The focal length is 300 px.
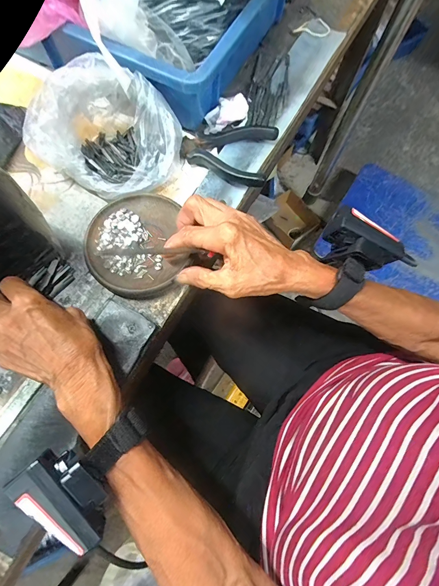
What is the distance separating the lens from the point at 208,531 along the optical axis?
0.21 metres

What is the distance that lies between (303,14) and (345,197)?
2.244 ft

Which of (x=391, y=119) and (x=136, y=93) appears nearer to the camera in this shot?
(x=136, y=93)

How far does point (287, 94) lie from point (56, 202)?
1.016 feet

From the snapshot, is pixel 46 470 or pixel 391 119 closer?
pixel 46 470

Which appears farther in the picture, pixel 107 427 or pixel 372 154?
pixel 372 154

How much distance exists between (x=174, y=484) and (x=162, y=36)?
0.44 meters

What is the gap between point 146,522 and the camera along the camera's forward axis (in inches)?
8.02

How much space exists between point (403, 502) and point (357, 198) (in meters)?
1.01

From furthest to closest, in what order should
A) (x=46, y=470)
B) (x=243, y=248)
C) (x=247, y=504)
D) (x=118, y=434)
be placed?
(x=247, y=504), (x=243, y=248), (x=118, y=434), (x=46, y=470)

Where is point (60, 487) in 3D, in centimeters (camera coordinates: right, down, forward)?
(-10.4, 12.7, 18.8)

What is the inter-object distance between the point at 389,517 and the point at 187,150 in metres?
0.39

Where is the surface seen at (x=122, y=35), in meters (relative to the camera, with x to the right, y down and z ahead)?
(-0.098, -0.258, 0.318)

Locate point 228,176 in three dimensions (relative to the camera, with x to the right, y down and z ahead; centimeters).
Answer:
(1.0, -12.8, 34.3)

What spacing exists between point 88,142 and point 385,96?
141.5 centimetres

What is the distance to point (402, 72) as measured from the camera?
1389mm

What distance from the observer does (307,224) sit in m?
1.08

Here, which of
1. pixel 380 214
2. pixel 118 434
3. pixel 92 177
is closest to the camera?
pixel 118 434

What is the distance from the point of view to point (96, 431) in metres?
0.22

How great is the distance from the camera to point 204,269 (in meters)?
0.28

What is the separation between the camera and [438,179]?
3.899 feet

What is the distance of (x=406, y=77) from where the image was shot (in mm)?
1376

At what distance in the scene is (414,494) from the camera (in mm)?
201
